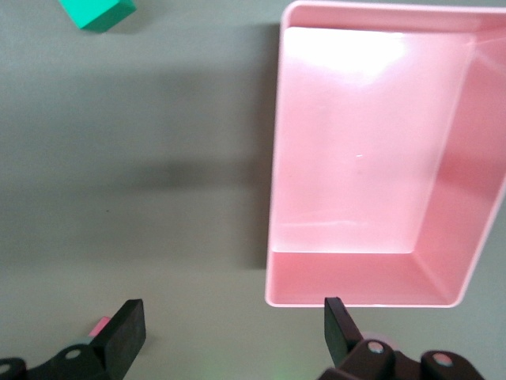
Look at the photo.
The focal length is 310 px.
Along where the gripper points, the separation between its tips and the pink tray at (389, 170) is 25.1 cm.
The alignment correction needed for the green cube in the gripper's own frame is 13.9 cm left and 20.8 cm up.
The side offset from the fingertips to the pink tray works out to 19.3 cm right.
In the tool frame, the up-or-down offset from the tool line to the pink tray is 5.9 cm up.
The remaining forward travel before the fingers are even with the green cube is 14.3 cm.
